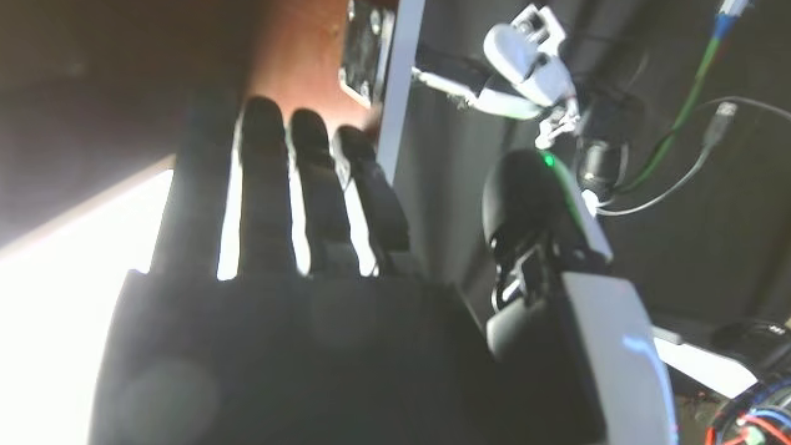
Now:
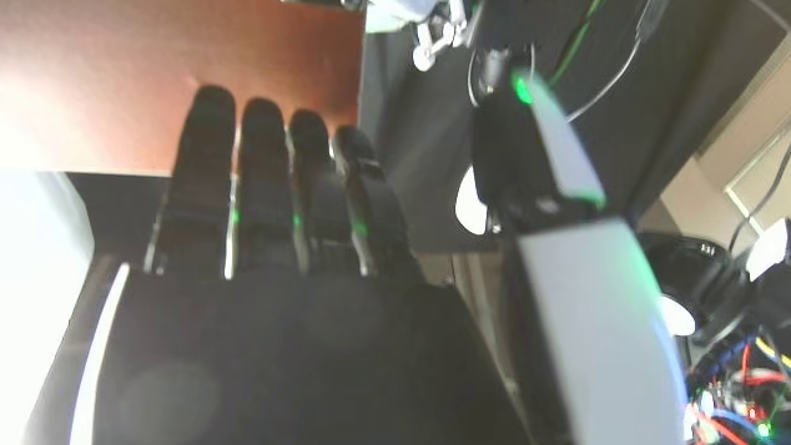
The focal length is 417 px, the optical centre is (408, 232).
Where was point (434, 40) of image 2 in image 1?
[554, 129]
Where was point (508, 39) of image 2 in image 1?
[605, 135]
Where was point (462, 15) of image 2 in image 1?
[576, 113]
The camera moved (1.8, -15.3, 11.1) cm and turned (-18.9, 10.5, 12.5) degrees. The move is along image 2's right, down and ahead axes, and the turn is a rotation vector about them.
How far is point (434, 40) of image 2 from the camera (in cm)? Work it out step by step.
Same point in image 1: (554, 129)
Lens distortion: small
Corrected for the turn = (554, 129) rotated by (18.9, -10.5, -12.5) degrees = (444, -53)
Shift in y = -53 - 40 = -93 px
Pixels from centre = -53 - 232 = -285 px
Depth = (focal length * move down - pixels from centre * move ahead) / shift = (417 * (-15.3) - (-285) * 11.1) / (-93) = (-6380.1 - (-3163.5)) / (-93) = -3216.6 / (-93) = 34.6 cm
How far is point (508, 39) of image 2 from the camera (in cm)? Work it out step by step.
Same point in image 1: (605, 135)
Lens distortion: small
Corrected for the turn = (605, 135) rotated by (18.9, -10.5, -12.5) degrees = (498, -53)
Shift in y = -53 - 39 = -92 px
Pixels from centre = -53 - 232 = -285 px
Depth = (focal length * move down - pixels from centre * move ahead) / shift = (417 * (-15.3) - (-285) * 11.1) / (-92) = (-6380.1 - (-3163.5)) / (-92) = -3216.6 / (-92) = 35.0 cm
